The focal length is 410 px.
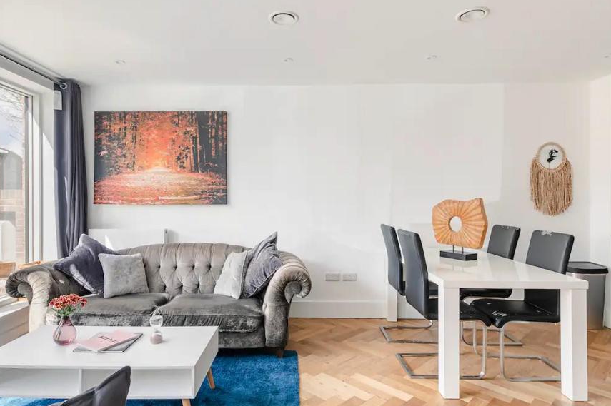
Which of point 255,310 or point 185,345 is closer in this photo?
point 185,345

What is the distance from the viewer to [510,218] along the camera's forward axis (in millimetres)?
4242

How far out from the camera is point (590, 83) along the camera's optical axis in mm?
4211

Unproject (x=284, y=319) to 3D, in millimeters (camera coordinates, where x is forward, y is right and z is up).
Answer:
(3075, -163, -875)

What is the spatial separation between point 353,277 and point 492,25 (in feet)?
8.29

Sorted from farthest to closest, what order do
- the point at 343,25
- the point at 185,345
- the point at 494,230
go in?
the point at 494,230, the point at 343,25, the point at 185,345

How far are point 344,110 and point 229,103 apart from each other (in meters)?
1.19

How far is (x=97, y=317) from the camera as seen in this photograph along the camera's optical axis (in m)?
3.01

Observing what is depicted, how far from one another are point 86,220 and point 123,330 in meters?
1.97

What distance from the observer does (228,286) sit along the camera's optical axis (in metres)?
3.43

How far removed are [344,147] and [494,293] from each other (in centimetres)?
193

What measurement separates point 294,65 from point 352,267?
81.1 inches

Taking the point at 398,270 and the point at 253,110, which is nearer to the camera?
the point at 398,270

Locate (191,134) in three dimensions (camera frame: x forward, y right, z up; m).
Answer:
(4.17, -1.17, 0.70)

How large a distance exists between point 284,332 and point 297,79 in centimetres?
238

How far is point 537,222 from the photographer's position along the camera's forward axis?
13.9 ft

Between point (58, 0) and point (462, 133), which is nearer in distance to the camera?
point (58, 0)

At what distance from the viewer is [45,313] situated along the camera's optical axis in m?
3.01

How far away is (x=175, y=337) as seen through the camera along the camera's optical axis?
244 cm

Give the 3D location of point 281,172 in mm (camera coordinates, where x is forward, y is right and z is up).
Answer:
(4226, -246, 317)

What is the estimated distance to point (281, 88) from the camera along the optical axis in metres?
4.23

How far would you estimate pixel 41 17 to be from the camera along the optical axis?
2.60 m

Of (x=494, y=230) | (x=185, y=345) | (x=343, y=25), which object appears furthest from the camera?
(x=494, y=230)
